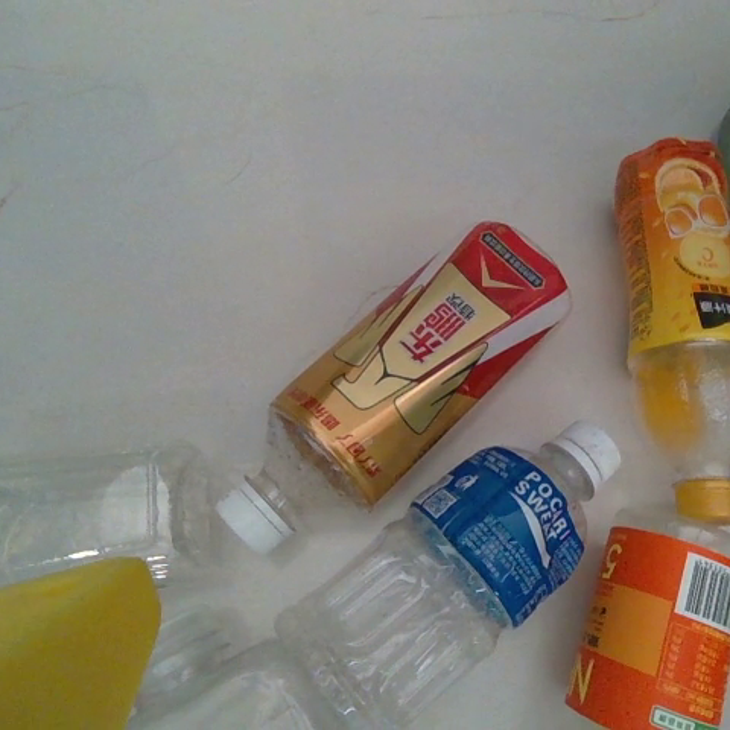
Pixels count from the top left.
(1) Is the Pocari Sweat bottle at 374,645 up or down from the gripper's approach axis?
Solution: Down.
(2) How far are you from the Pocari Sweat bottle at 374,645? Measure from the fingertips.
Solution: Roughly 14.1 centimetres.
